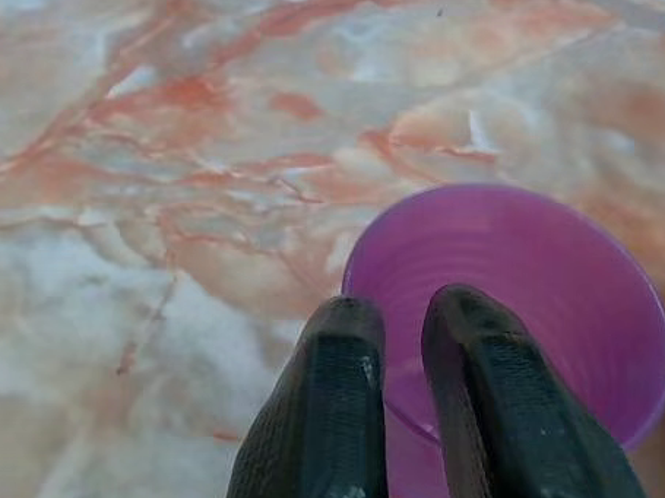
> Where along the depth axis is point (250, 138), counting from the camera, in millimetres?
Looks like 278 mm.
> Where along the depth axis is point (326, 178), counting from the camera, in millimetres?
Looks like 264 mm.
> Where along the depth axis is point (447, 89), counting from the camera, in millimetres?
Looks like 311 mm.
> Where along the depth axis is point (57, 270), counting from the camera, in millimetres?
Looks like 224 mm.
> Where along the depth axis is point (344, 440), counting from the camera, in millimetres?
Looks like 61 mm.
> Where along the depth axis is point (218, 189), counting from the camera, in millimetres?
Looks like 256 mm.
